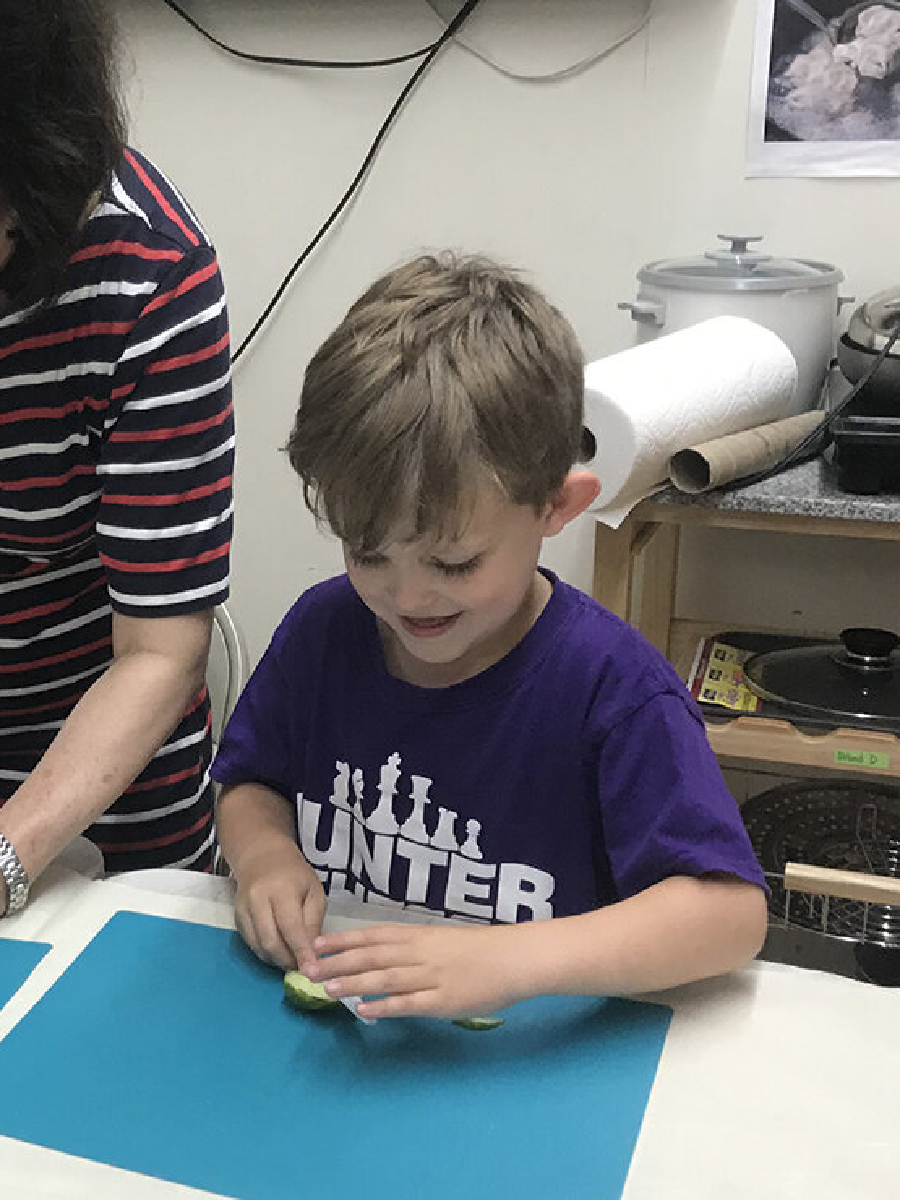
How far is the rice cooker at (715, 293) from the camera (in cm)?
187.2
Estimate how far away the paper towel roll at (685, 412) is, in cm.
167.3
